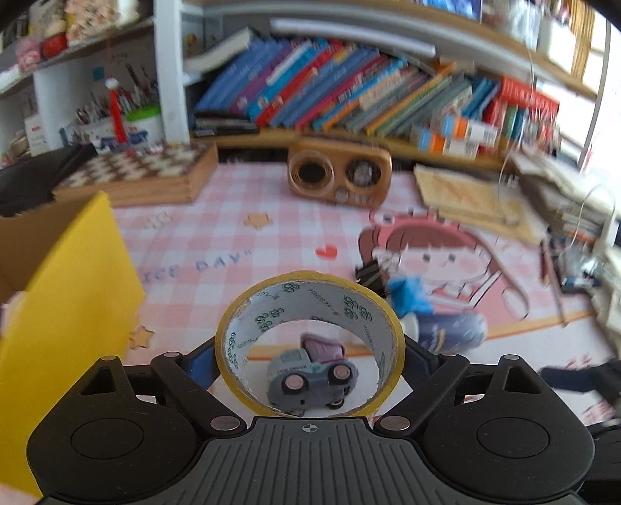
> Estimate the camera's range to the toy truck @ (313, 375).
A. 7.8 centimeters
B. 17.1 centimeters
B
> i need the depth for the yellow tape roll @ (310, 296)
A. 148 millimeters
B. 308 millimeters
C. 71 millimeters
A
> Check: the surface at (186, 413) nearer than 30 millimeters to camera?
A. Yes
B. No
B
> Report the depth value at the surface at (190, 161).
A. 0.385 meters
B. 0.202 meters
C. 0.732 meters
A
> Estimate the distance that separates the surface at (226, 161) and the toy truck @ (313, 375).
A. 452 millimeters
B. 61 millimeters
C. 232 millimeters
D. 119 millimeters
A
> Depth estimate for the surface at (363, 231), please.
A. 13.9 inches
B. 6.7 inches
A
